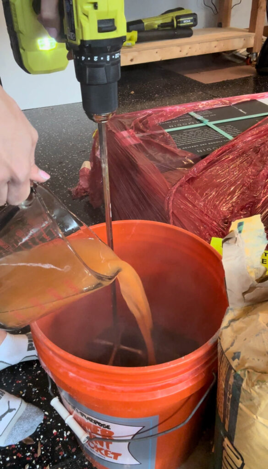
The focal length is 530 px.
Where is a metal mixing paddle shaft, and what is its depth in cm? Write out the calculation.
Position in the image: (107, 208)
Edges: (101, 122), (116, 329)
Span in pixels = √((116 − 101)² + (329 − 122)²) = 208 px
Physical span ≈ 32.4 cm
Depth = focal length × physical span / span in pixels = 530 × 32.4 / 208 = 82.6 cm
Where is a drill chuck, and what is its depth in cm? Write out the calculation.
Position in the image: (99, 74)
Edges: (94, 119), (100, 40)
Span in pixels = √((100 − 94)² + (119 − 40)²) = 79 px
Physical span ≈ 11.2 cm
Depth = focal length × physical span / span in pixels = 530 × 11.2 / 79 = 75.1 cm
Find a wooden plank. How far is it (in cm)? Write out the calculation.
Position in the image: (188, 45)
Edges: (121, 57), (254, 35)
Span in pixels = √((254 − 121)² + (57 − 35)²) = 135 px
Physical span ≈ 66.7 cm
Depth = focal length × physical span / span in pixels = 530 × 66.7 / 135 = 261.9 cm
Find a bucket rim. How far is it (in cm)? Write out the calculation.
Position in the image: (149, 368)
Edges: (87, 368), (221, 259)
Span in pixels = √((221 − 87)² + (368 − 259)²) = 173 px
Physical span ≈ 23.2 cm
Depth = focal length × physical span / span in pixels = 530 × 23.2 / 173 = 71.1 cm
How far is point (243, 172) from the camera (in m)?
1.077
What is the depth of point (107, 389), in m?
0.701
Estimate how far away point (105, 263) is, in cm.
83.9
